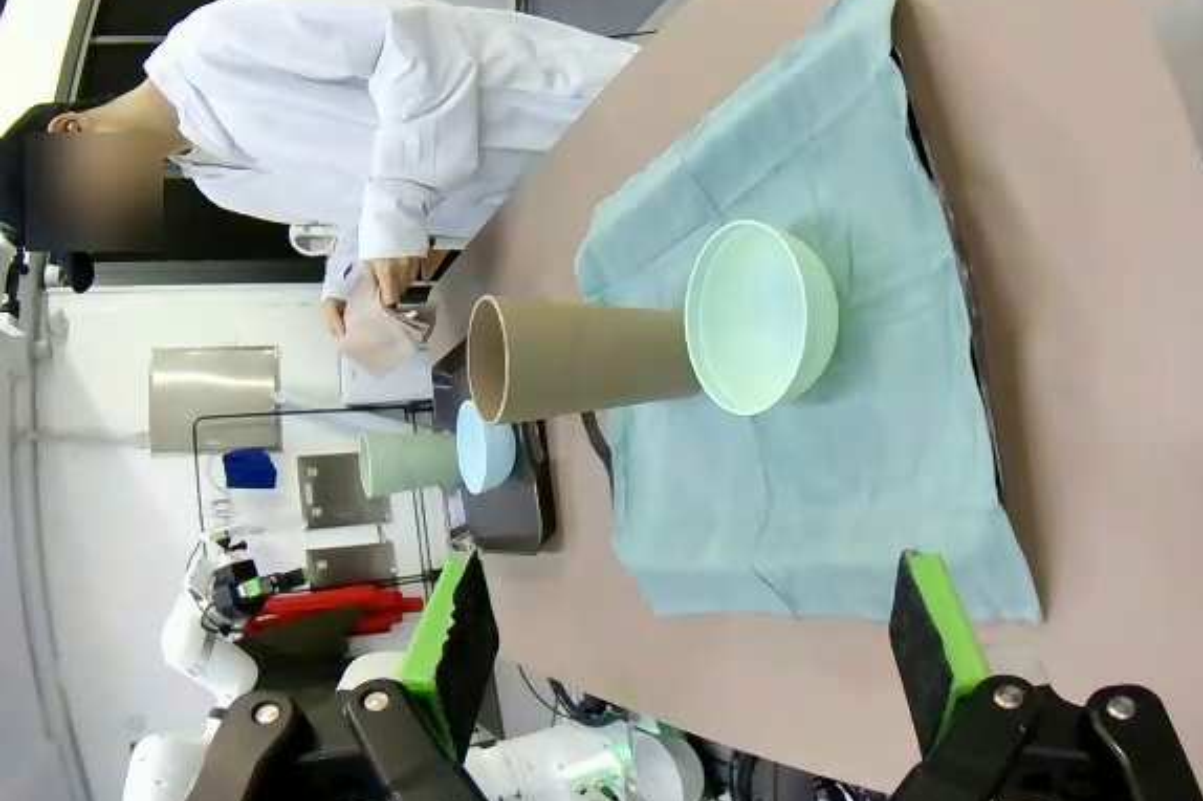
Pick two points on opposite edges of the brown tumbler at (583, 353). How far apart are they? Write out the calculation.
Physical size ≈ 7.2 cm
Edges: (583, 305), (583, 412)
Size in the image = 412 - 305 = 107 px
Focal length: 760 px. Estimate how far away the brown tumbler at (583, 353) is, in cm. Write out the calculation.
Depth = focal length × physical size / size in the image = 760 × 7.2 / 107 = 51.1 cm
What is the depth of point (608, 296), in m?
0.668
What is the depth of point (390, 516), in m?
4.224
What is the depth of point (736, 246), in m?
0.465
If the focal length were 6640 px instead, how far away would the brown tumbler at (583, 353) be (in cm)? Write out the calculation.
Depth = focal length × physical size / size in the image = 6640 × 7.2 / 107 = 446.8 cm
